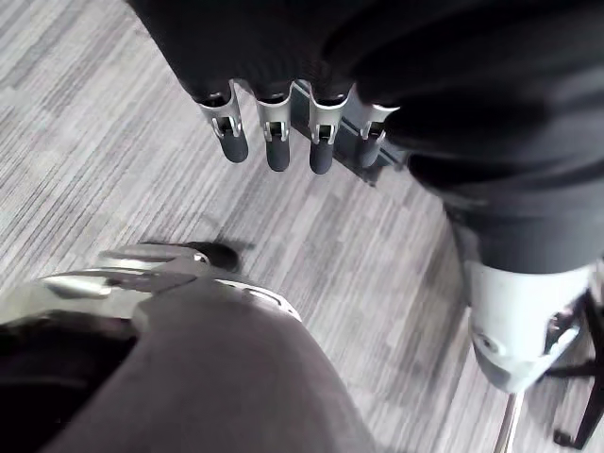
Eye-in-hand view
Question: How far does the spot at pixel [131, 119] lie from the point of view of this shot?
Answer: Depth: 534 mm.

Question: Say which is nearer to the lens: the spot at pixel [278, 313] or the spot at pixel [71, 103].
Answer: The spot at pixel [278, 313].

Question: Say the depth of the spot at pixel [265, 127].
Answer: About 152 mm.

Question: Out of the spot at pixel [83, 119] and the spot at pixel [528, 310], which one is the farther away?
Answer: Farther: the spot at pixel [83, 119]

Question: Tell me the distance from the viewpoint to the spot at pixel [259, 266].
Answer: Maybe 615 mm.

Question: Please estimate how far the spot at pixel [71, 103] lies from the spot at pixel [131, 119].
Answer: 94 mm or so.

